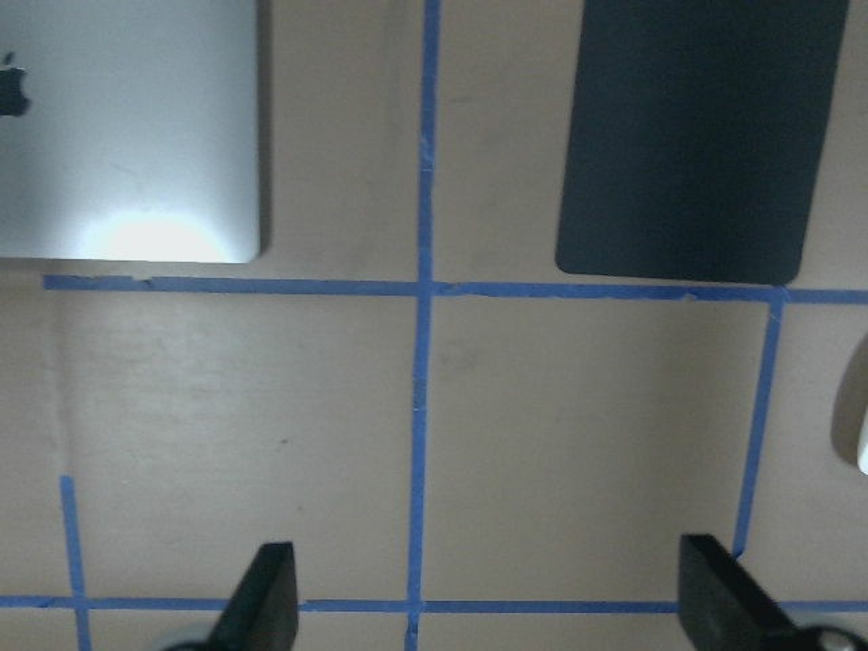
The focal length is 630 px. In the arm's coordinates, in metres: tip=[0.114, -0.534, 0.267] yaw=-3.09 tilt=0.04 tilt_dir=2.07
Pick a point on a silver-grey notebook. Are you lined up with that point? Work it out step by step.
Silver-grey notebook: pixel (130, 148)
Spot straight below the gripper: (448, 353)
Gap right in the picture ≈ -0.193 m
Gap up in the picture ≈ 0.137 m
Picture right, in the arm's axes = (cos(yaw), sin(yaw)) = (cos(-3.09), sin(-3.09)) = (-0.999, -0.052)
Picture up, in the arm's axes = (-sin(yaw), cos(yaw)) = (0.052, -0.999)
Move = gap right × picture right + gap up × picture up = -0.193 × (-0.999, -0.052) + 0.137 × (0.052, -0.999) = (0.200, -0.127) m
Goal = tip + move = (0.114, -0.534) + (0.200, -0.127) = (0.314, -0.661) m
Distance to move = √(0.200² + (-0.127)²) = 0.237 m
Lined up (within 0.02 m)? 0.237 ≥ 0.02, so no
